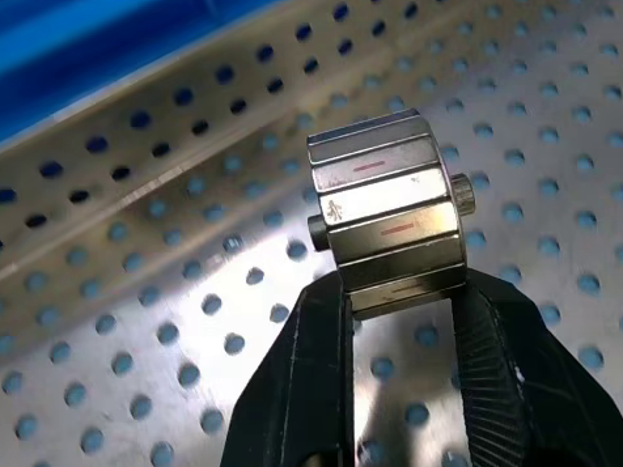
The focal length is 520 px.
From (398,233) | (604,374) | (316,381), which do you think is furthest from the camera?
(604,374)

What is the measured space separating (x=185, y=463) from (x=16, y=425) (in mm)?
52

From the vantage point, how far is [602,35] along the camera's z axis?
18.3cm

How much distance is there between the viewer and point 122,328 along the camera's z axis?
0.154 metres

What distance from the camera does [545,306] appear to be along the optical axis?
0.454 ft

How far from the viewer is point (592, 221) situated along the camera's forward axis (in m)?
0.148

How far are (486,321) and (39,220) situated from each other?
151 mm

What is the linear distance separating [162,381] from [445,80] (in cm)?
13.8

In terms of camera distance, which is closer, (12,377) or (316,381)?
(316,381)

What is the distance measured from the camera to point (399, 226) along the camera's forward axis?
91mm

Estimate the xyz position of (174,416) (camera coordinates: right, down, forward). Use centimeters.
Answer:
(-3.6, 4.9, 13.8)

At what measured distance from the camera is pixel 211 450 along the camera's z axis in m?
0.132

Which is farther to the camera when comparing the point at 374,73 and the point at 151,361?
the point at 374,73

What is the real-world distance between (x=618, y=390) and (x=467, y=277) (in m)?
0.068

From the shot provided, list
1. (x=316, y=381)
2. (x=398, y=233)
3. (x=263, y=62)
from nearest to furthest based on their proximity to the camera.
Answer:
(x=316, y=381), (x=398, y=233), (x=263, y=62)

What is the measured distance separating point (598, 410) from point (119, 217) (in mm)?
153

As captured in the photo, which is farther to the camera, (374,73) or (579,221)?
(374,73)

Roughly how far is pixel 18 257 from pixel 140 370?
0.209 feet

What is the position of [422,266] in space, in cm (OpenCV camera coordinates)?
(2.0, 0.6, 9.2)

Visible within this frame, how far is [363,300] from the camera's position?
95 millimetres

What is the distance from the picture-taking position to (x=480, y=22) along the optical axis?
196 mm

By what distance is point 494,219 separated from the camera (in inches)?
6.04

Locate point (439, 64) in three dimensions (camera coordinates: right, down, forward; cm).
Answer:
(4.7, -6.3, 18.9)
